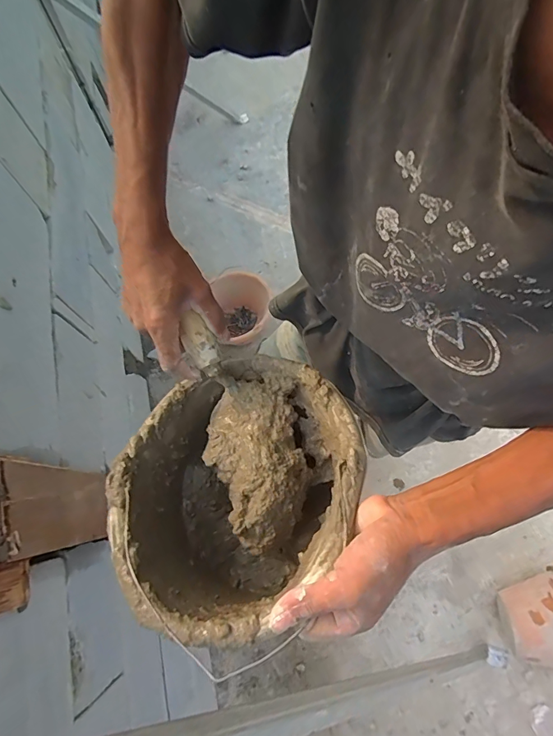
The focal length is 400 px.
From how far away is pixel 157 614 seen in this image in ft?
1.040

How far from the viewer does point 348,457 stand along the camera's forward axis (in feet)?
1.155

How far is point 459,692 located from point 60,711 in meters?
1.175

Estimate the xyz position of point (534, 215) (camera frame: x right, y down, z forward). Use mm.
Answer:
(114, -67, 178)

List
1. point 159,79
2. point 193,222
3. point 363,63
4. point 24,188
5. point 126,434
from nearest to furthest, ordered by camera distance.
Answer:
1. point 363,63
2. point 159,79
3. point 24,188
4. point 126,434
5. point 193,222

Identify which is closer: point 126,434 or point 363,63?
point 363,63

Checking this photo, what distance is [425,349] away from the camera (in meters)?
0.336

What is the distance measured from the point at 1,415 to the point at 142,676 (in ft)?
2.050

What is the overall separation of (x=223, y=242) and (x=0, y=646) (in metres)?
1.503

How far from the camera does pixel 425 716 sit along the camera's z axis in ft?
4.031

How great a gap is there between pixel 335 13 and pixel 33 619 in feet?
2.596

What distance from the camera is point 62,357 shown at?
0.887 meters

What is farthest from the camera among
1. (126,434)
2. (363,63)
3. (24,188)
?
(126,434)

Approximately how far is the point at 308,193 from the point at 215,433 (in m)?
0.255

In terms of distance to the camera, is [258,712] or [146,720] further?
[146,720]

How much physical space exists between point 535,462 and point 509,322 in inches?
5.15

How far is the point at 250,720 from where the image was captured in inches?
16.23

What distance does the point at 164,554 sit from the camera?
40.4 centimetres

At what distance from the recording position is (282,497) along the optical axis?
0.392 m

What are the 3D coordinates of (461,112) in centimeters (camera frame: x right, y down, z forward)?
(8.7, -12.0, 19.0)

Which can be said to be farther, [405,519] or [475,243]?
[405,519]

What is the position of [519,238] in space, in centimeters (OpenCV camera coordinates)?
(11.6, -6.2, 19.3)

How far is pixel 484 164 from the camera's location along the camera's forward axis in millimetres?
192
